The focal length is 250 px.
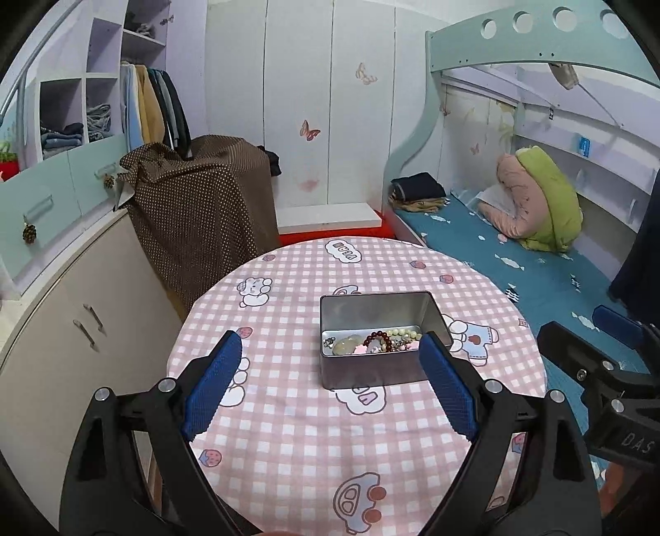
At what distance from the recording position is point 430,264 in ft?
1.597

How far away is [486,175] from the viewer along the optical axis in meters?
1.644

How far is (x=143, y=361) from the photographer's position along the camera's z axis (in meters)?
0.716

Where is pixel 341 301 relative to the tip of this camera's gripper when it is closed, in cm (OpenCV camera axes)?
(1.4, 1.0, 18.4)

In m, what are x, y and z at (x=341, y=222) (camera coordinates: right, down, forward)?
(0.062, -0.245, 1.420)

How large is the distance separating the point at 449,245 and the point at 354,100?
101.1 cm

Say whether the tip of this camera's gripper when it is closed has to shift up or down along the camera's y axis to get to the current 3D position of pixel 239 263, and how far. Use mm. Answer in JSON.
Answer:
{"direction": "up", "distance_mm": 41}

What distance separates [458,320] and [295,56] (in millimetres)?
1547

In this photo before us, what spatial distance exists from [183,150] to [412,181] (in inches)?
53.28

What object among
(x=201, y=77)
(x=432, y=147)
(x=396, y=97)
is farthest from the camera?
(x=432, y=147)

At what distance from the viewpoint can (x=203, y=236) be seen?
826 millimetres

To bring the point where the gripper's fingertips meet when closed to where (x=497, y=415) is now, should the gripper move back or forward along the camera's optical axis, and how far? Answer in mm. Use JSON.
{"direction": "back", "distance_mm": 76}

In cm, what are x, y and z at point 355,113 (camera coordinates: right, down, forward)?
(15.5, -92.8, 134.7)

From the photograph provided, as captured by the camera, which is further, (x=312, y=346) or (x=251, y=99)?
(x=251, y=99)

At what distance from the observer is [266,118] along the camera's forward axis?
128.6 centimetres

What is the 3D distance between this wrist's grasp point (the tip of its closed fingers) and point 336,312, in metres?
0.197

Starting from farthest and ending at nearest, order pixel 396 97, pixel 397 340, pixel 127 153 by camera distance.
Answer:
pixel 396 97 > pixel 127 153 > pixel 397 340

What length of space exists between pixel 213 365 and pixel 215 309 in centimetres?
33.3

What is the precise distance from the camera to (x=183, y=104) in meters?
1.053

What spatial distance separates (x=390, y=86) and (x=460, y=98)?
53.4cm

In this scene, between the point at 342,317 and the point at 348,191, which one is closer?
the point at 342,317

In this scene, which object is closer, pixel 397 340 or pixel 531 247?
pixel 397 340

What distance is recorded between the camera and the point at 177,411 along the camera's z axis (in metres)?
0.060

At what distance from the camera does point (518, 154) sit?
112.3 centimetres

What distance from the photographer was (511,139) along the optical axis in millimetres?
1491

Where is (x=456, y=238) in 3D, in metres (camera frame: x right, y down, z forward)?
(0.640, -0.134, 1.173)

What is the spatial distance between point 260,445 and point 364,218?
1.349 metres
